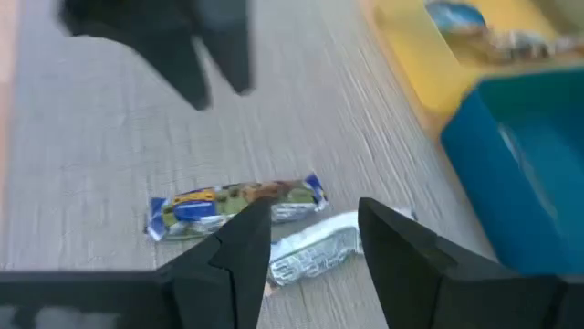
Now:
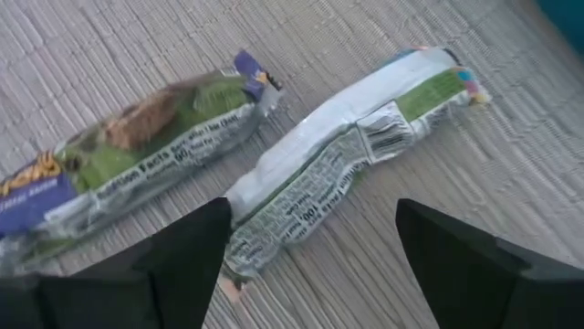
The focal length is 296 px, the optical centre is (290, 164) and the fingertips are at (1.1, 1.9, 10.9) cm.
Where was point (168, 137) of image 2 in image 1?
[270, 204]
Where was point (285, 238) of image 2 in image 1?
[306, 271]
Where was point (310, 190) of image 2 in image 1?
[326, 251]
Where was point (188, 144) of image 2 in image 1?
[276, 210]
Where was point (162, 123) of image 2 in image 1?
[271, 197]
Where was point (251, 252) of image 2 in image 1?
[286, 273]
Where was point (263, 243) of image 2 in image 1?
[294, 270]
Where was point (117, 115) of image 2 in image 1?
[251, 185]
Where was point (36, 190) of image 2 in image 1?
[198, 204]
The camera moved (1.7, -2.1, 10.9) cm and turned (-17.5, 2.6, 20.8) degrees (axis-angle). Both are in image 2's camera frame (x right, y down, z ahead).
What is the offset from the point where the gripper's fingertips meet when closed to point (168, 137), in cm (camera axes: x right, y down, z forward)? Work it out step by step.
Match in image 1: (270, 204)
Lens distortion: small
Corrected for the turn = (270, 204) rotated by (17.5, -2.6, -20.8) degrees = (256, 122)
Parallax in x = 256 - 168 = 88 px
Pixels from centre = 256 - 290 = -34 px
Depth = (focal length * move right - pixels from centre * move ahead) / parallax = (296 * 1.7 - (-34) * 10.9) / 88 = (503.2 - (-370.6)) / 88 = 873.8 / 88 = 9.9 cm
Right of the camera = (x - centre x) * depth / focal length = (168 - 290) * 9.9 / 296 = -4.1 cm
Down from the camera = (y - centre y) * depth / focal length = (137 - 164) * 9.9 / 296 = -0.9 cm
Offset = (right, down, depth) - fingertips = (-4.1, -0.9, 9.9) - (1.1, 1.9, 10.9) = (-5.2, -2.8, -1.0) cm
Is that point where the fingertips would close? no
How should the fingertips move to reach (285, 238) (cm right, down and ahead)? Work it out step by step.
Match in image 1: (306, 271)
Lens distortion: small
Corrected for the turn = (306, 271) rotated by (17.5, -2.6, -20.8) degrees = (311, 169)
Parallax in y = 169 - 238 = -69 px
Pixels from centre = 169 - 164 = 5 px
Depth = (focal length * move down - pixels from centre * move ahead) / parallax = (296 * (-2.1) - 5 * 10.9) / (-69) = (-621.6 - 54.5) / (-69) = -676.1 / (-69) = 9.8 cm
Right of the camera = (x - centre x) * depth / focal length = (285 - 290) * 9.8 / 296 = -0.2 cm
Down from the camera = (y - centre y) * depth / focal length = (238 - 164) * 9.8 / 296 = 2.5 cm
Offset = (right, down, depth) - fingertips = (-0.2, 2.5, 9.8) - (1.1, 1.9, 10.9) = (-1.3, 0.6, -1.1) cm
Is that point where the fingertips would close? yes
